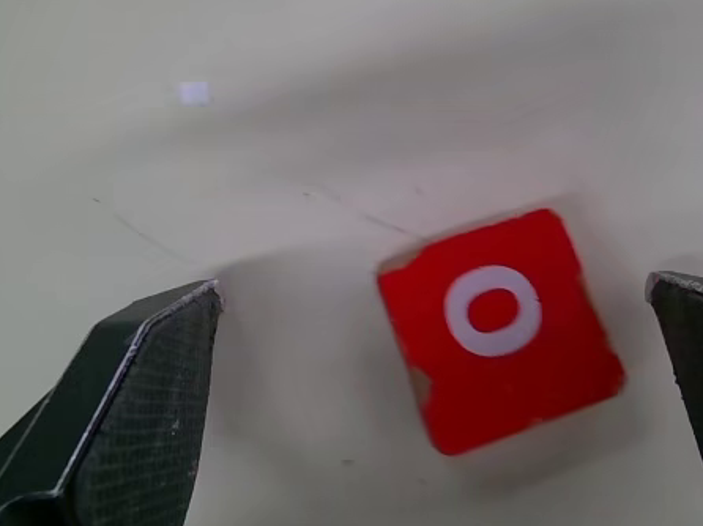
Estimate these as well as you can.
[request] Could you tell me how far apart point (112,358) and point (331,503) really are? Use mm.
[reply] 45 millimeters.
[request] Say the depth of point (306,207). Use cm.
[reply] 10.9 centimeters.
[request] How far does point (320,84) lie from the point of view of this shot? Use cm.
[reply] 11.4 centimeters.
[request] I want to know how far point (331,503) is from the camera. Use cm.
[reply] 9.8 centimeters.
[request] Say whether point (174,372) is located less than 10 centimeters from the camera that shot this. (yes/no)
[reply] Yes.
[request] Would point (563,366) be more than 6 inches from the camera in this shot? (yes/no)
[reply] No.
